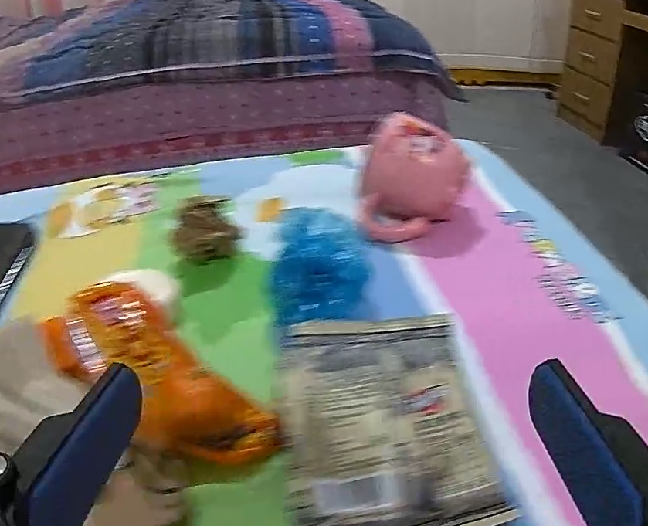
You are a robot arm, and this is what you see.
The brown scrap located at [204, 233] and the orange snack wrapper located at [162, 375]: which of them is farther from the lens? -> I'd go with the brown scrap.
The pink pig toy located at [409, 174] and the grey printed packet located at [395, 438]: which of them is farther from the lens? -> I'd go with the pink pig toy.
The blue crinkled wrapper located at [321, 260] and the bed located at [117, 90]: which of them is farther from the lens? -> I'd go with the bed.
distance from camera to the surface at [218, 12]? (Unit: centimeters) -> Its depth is about 116.7 cm.
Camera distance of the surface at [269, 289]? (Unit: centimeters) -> Estimated at 27.9 cm.
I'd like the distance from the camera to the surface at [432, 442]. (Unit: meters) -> Somewhere near 0.207 m.
